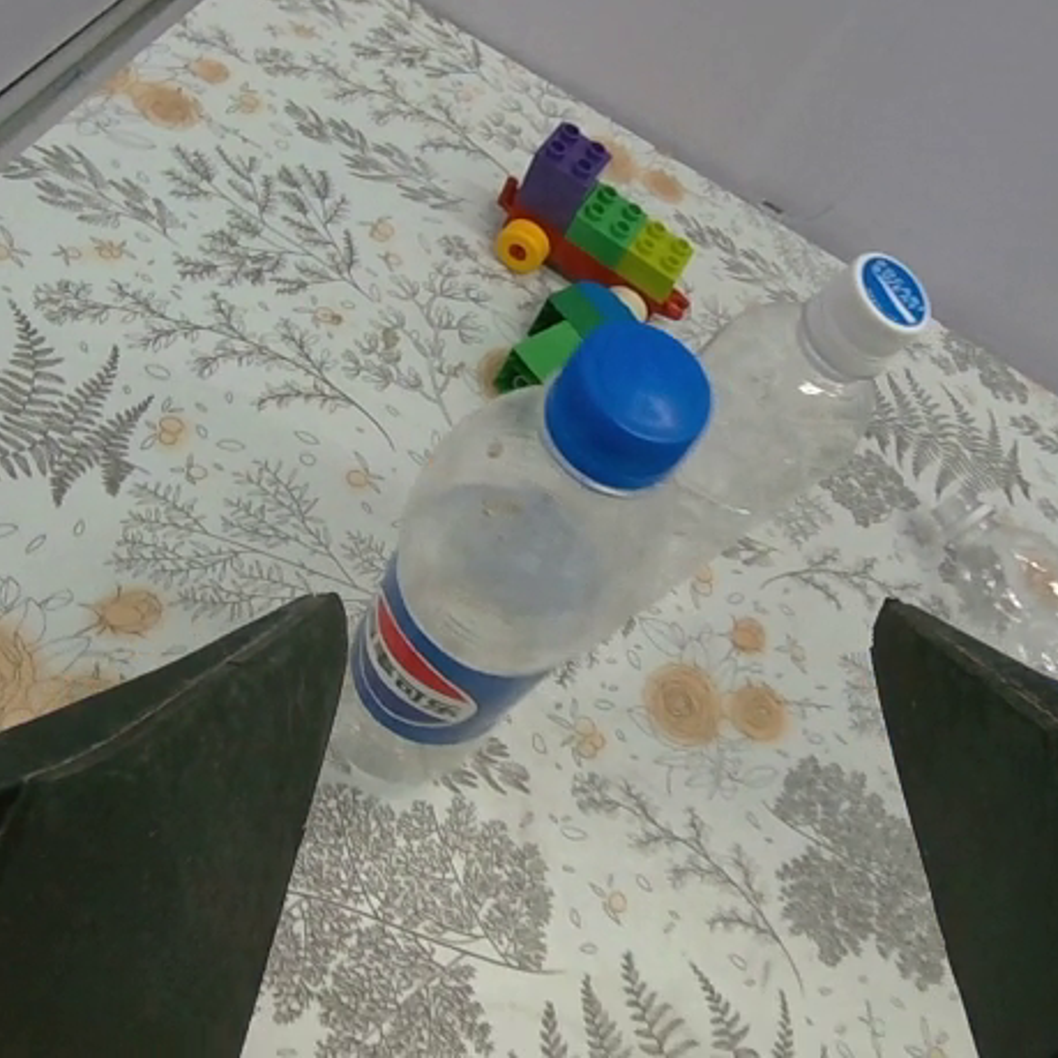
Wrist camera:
Q: If the robot shifts sideways to the camera's right, does it go away from or toward the white cap at pixel (870, 310)?
A: toward
Q: Which of the two gets the smaller horizontal pixel coordinate, the blue cap at pixel (628, 406) or the white cap at pixel (870, 310)?
A: the blue cap
